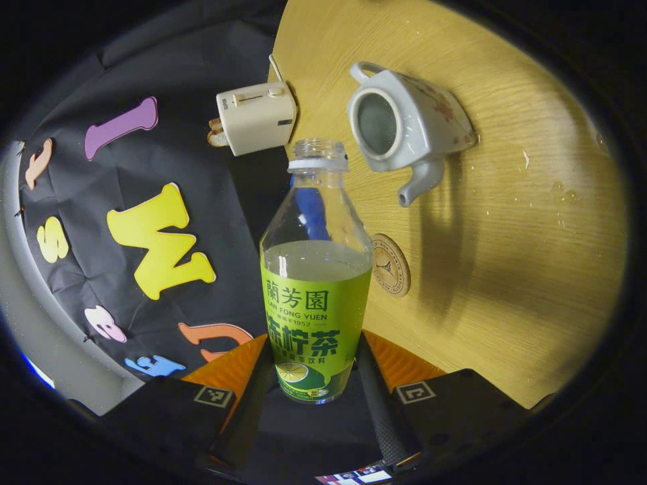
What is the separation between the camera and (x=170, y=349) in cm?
60.1

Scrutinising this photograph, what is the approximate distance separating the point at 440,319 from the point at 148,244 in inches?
29.33

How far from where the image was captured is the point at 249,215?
57.9 centimetres

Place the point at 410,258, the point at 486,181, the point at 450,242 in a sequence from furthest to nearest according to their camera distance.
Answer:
the point at 410,258
the point at 450,242
the point at 486,181

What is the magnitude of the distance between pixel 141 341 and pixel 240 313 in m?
0.529

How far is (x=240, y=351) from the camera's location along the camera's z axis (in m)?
0.106

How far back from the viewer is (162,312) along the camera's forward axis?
56.5 cm

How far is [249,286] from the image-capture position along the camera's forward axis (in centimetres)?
62.0

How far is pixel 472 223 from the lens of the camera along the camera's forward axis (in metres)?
0.146

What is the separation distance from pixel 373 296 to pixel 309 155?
350 mm

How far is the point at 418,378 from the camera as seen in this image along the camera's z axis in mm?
76

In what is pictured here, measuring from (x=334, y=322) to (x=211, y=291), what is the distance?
628 millimetres

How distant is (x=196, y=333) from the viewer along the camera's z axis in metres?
0.612

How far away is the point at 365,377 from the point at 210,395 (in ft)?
0.260

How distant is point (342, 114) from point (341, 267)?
0.270 metres

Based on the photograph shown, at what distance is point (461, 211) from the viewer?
6.05 inches

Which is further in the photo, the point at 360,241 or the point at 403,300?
the point at 403,300

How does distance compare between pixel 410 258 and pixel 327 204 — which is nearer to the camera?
pixel 327 204

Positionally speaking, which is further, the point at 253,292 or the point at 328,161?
the point at 253,292

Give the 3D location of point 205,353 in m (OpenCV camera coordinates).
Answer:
(-0.452, 0.486, 0.636)

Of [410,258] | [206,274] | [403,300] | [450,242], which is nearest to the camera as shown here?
[450,242]

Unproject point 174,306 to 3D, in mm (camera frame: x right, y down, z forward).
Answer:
(-504, 247, 573)

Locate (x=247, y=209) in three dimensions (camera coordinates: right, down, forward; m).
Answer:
(-0.213, -0.106, 0.576)
